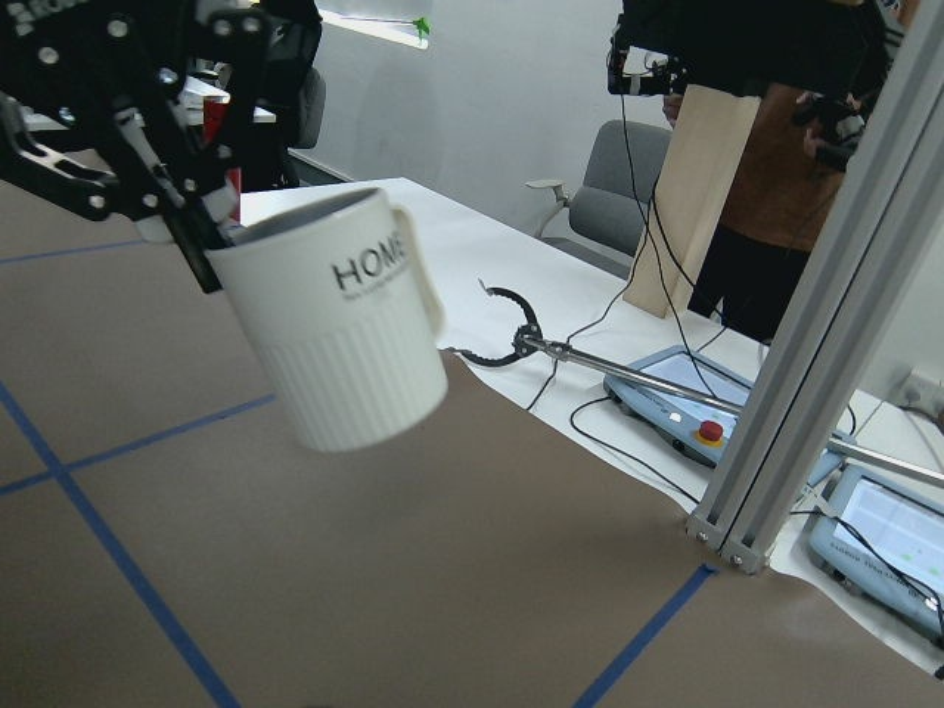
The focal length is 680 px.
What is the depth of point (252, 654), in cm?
43.4
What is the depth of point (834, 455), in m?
0.894
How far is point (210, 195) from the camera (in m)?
0.302
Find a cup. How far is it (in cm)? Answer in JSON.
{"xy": [326, 280], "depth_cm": 31.5}
